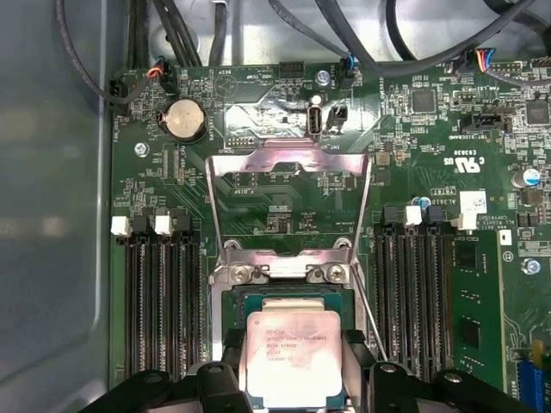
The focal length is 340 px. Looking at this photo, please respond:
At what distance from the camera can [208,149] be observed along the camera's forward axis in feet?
0.577

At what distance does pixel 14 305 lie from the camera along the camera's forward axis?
0.376 feet

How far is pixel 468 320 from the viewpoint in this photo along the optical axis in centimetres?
15.0

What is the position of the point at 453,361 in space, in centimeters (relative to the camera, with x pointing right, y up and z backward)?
(8.5, -7.2, -16.0)

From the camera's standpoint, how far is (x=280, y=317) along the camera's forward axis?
6.15 inches

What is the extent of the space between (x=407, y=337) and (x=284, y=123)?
123mm

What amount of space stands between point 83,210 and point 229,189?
6.8 cm

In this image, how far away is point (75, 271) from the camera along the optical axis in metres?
0.149

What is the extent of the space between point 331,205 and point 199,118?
0.080 meters

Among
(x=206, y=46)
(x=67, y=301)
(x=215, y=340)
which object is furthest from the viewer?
(x=206, y=46)

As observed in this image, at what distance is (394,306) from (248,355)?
7.4 centimetres

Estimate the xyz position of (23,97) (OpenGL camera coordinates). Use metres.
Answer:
(-0.089, 0.040, -0.120)

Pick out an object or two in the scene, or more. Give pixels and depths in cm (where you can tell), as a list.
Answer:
- green card [478,319]: 14.4 cm
- bracket [288,272]: 16.5 cm
- cpu cover [288,160]
- coin battery [185,119]: 17.1 cm
- thin wire locking lever [369,319]

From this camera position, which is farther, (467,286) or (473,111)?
(473,111)

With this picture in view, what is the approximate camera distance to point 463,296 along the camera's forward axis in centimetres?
15.3

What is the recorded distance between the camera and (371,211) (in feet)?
0.565

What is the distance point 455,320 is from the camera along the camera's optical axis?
6.19 inches
